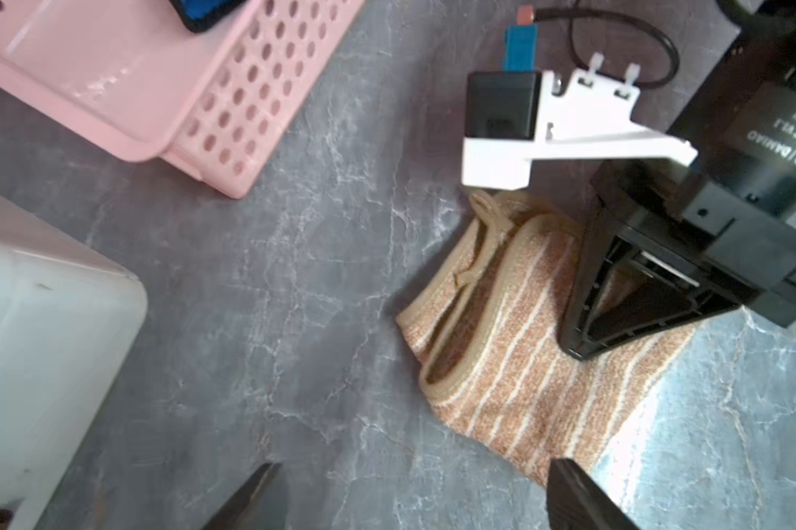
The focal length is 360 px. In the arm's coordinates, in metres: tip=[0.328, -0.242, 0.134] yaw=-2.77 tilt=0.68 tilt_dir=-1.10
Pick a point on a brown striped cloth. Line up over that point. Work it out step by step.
Brown striped cloth: pixel (545, 406)
Where the gripper would land: (434, 412)
Offset right in the picture: about 0.060 m
Offset up in the picture: about 0.003 m
Picture right, in the arm's axes = (cos(yaw), sin(yaw)) = (cos(-2.77), sin(-2.77)) = (-0.932, -0.363)
Picture up, in the arm's axes = (-sin(yaw), cos(yaw)) = (0.363, -0.932)
Move = offset right * picture right + offset up * picture up = 0.060 * (-0.932, -0.363) + 0.003 * (0.363, -0.932) = (-0.055, -0.025) m
Goal = tip + move = (0.328, -0.242) + (-0.055, -0.025) = (0.273, -0.267) m
Length of the move = sqrt((-0.055)^2 + (-0.025)^2) = 0.060 m
Lined up before the move (within 0.02 m)? 0.060 >= 0.02, so no
